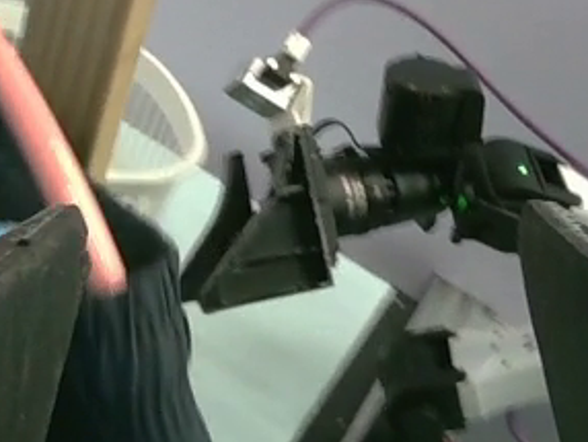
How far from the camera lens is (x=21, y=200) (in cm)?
25.0

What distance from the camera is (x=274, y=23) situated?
1.00m

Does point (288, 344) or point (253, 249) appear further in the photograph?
point (288, 344)

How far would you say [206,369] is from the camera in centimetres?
82.8

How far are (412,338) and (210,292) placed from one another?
0.30m

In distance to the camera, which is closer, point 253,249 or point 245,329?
point 253,249

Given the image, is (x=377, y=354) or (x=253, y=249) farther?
(x=377, y=354)

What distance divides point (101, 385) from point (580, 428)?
120mm

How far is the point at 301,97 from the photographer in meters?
0.56

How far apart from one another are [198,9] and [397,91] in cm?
57.3

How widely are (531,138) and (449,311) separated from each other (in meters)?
0.25

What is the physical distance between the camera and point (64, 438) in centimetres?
20.9

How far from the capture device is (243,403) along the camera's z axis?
811 millimetres

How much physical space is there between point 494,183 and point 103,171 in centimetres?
31.0

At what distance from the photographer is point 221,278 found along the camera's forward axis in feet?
1.65

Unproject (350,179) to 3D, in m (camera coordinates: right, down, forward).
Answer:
(0.039, -0.029, 0.552)

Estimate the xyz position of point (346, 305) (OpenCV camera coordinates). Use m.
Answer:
(0.063, 0.099, 0.981)

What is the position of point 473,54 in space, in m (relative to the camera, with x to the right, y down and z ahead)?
(0.207, -0.192, 0.908)

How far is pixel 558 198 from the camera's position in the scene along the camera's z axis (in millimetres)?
577

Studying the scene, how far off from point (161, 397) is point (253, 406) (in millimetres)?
619

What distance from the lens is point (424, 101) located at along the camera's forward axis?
532 mm
